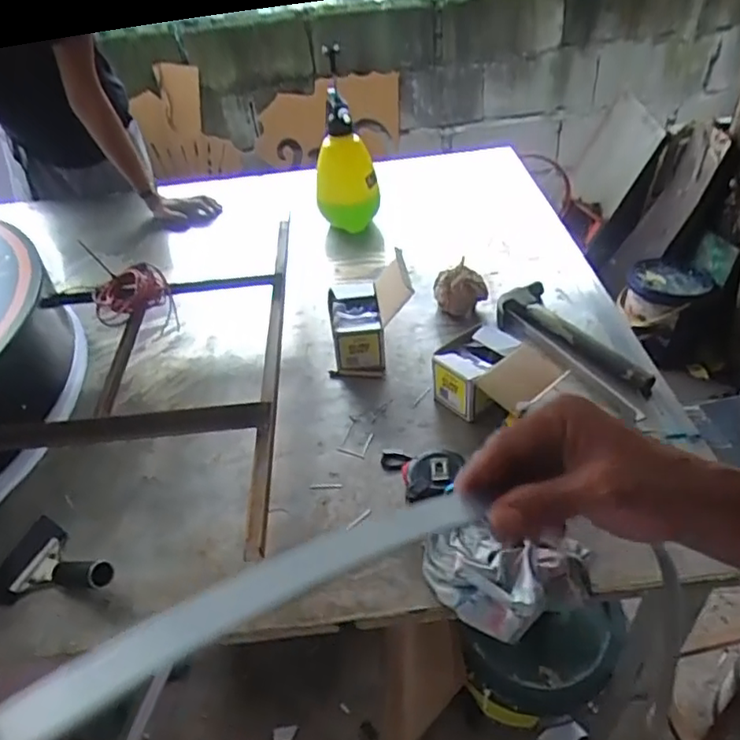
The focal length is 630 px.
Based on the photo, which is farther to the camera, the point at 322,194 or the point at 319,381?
the point at 322,194

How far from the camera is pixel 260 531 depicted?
2.265ft

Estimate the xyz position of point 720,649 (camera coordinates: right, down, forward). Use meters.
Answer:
(0.741, 0.590, 1.328)

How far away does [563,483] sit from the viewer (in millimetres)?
326

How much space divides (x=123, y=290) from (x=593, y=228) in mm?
1659

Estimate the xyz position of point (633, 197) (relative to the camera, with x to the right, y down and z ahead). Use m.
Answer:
(0.963, -0.629, 2.299)

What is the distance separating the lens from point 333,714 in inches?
52.47

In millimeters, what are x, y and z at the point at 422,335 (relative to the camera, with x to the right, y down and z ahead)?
(89, -58, 1063)

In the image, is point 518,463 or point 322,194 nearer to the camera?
point 518,463

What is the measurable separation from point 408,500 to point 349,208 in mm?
737

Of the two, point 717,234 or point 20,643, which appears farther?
point 717,234

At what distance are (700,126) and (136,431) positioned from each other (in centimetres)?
201.3

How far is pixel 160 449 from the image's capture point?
2.919 ft

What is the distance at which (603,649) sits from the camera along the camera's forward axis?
3.371ft

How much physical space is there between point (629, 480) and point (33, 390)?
880 millimetres

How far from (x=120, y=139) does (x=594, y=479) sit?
136.1cm

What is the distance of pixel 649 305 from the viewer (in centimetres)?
185.9

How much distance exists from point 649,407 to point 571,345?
0.518 ft

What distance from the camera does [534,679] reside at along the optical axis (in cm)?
105.4

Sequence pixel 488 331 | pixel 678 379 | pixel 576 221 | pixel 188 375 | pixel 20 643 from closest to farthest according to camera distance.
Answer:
pixel 20 643 < pixel 488 331 < pixel 188 375 < pixel 678 379 < pixel 576 221

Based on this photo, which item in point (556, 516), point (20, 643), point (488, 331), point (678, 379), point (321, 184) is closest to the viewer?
point (556, 516)

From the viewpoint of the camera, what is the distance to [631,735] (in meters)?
1.223

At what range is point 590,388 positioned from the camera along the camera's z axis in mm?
899
